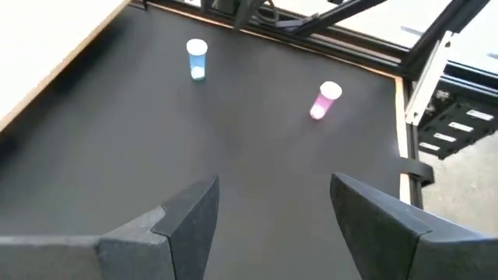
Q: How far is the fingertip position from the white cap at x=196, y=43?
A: 12.3 inches
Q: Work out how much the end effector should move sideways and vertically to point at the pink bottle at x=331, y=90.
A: Right: 4.1 inches, up: 0.1 inches
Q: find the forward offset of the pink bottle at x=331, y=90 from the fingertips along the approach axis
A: 10.5 inches
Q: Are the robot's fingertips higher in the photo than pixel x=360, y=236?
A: Yes
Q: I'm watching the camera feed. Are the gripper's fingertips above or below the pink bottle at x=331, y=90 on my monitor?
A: Below
